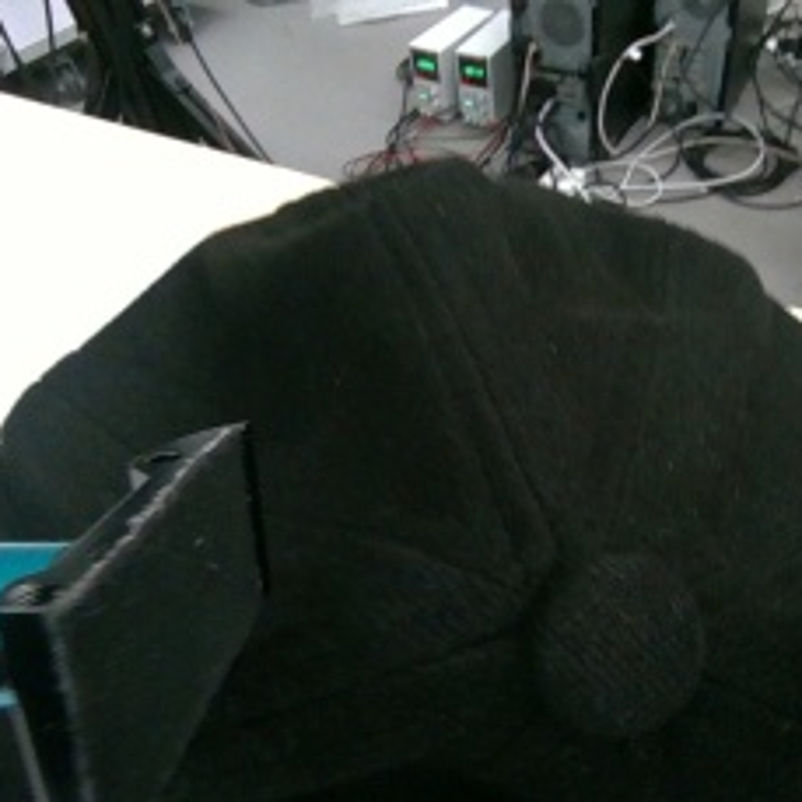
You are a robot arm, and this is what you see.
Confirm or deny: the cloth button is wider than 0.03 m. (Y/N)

N.

